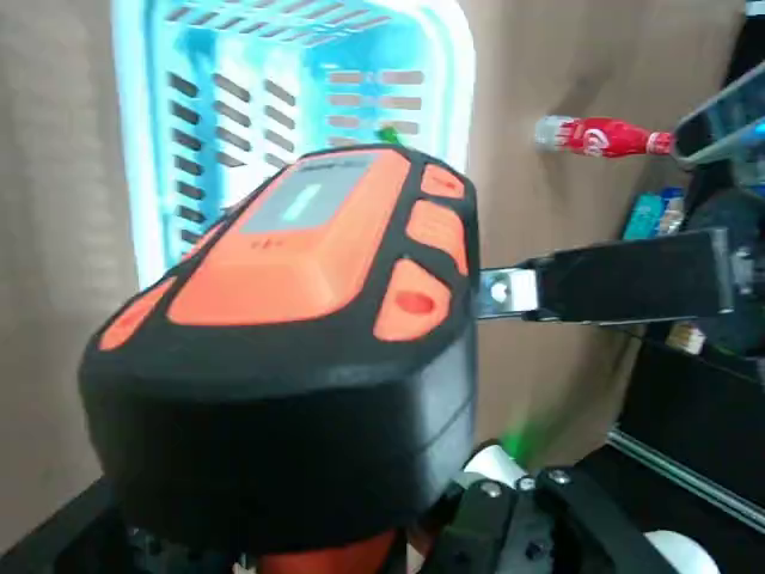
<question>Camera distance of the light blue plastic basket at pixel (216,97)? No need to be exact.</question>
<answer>40 cm.</answer>
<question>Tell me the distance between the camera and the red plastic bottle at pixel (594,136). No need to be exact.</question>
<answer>64 cm.</answer>
